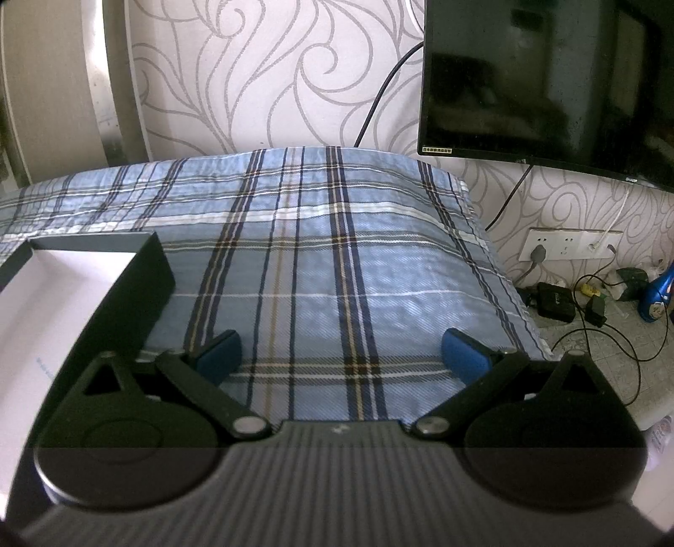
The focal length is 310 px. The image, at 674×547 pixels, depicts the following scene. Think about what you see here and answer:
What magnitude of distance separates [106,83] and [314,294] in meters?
0.472

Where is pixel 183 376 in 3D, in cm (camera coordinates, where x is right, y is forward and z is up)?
(-4.2, 7.2, -3.1)

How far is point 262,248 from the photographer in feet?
0.705

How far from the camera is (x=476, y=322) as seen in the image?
0.536ft

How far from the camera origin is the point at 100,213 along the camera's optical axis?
10.86 inches

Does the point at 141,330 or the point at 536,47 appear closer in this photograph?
the point at 141,330

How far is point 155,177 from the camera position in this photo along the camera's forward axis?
315 millimetres

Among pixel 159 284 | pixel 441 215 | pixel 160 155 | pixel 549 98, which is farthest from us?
pixel 160 155

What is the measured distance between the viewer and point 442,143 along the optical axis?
389mm

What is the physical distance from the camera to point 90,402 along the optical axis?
0.049m

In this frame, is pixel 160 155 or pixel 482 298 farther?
pixel 160 155

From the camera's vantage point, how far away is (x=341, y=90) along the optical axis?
0.419 meters

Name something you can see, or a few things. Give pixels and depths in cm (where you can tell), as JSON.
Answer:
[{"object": "blue bottle", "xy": [659, 294]}, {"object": "dark TV", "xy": [547, 76], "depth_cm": 31.3}, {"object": "wall sockets", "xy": [568, 244], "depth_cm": 58.9}]

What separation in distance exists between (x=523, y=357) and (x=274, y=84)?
1.532 feet

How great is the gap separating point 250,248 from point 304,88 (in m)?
0.318

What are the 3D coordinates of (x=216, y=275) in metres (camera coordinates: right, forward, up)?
(-0.082, 0.194, -0.011)

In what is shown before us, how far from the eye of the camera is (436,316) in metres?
0.166

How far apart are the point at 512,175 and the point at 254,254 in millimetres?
491
